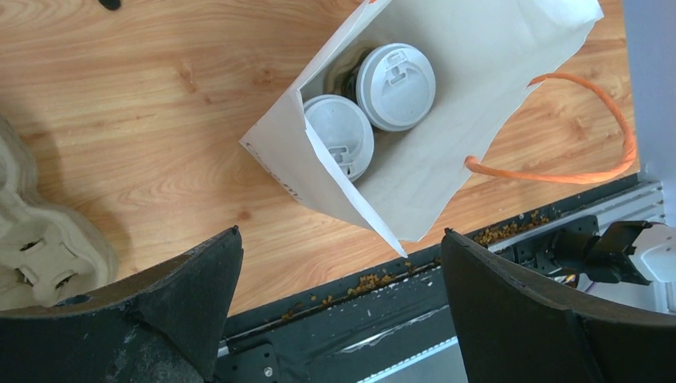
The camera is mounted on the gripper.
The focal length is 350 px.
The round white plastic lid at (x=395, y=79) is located 25.1 centimeters from the end effector's fingertips.
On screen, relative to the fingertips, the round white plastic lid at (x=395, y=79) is higher.
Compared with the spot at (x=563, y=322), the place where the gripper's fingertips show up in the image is higher.
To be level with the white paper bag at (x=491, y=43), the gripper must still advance 22.0 centimeters.
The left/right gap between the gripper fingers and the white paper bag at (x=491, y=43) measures 13.3 centimeters to the right.
